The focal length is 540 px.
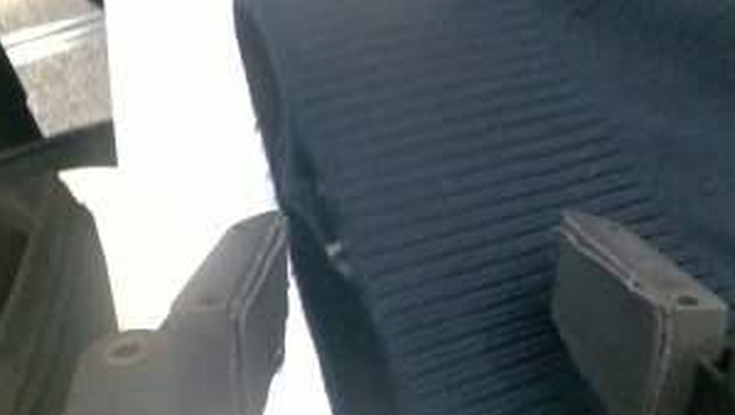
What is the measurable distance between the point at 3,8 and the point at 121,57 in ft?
4.522

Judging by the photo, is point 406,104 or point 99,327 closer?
point 406,104

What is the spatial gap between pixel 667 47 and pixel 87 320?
0.744ft

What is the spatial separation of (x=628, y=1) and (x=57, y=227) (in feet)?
0.805

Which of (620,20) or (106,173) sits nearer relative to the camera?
(620,20)

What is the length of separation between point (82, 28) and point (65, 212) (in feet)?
3.815

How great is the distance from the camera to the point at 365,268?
10.6 centimetres

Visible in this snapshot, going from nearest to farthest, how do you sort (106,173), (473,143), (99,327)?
(473,143) < (99,327) < (106,173)

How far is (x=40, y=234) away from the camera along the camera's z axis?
23.3cm

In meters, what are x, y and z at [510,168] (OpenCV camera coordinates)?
(0.033, -0.009, 0.124)

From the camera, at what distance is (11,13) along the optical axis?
1254mm

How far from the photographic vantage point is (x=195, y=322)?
67mm

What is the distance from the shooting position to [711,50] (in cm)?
15.7

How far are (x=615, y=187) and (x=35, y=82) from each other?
129.9 centimetres

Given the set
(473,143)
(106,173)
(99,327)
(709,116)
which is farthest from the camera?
(106,173)

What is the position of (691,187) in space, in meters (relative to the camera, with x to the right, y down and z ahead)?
(0.085, -0.005, 0.139)

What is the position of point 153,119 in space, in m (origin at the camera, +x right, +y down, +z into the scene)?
(-0.073, -0.030, 0.182)

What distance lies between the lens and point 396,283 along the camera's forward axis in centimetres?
10.4

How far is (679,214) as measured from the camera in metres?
0.133

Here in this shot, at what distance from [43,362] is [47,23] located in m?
1.314

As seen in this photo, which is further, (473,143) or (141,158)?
(141,158)

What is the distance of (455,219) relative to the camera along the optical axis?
116 mm

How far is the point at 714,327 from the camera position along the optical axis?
0.068 metres
